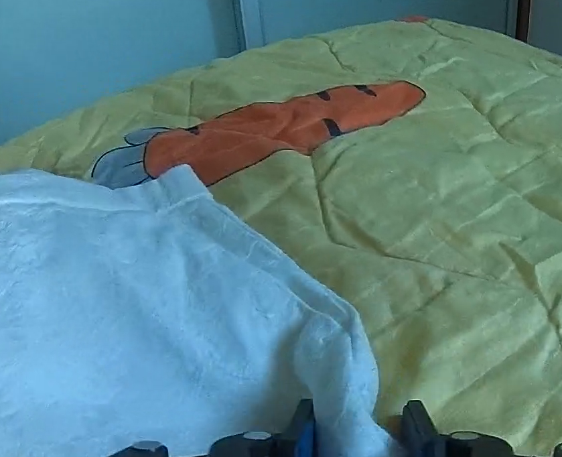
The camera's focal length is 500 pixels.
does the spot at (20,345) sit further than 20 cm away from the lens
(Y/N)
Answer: N
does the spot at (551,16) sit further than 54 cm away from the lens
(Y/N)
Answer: Y
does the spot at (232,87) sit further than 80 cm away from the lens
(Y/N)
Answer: N
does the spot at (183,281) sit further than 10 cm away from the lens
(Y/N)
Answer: Y
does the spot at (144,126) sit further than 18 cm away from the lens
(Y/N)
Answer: Y
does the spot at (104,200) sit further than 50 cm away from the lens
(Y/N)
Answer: N
